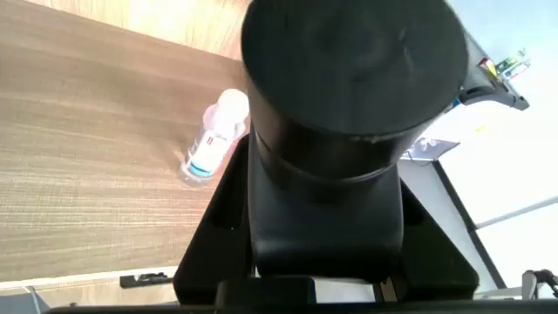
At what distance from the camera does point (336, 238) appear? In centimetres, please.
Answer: Its depth is about 6.9 centimetres.
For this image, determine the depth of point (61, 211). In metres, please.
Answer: About 0.373 metres from the camera.
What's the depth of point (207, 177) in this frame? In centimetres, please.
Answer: Estimated at 48.8 centimetres.
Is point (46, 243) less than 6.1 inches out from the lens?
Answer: no
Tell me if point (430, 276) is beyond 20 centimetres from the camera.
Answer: no
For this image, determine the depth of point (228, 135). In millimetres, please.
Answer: The camera is 400 millimetres from point (228, 135).
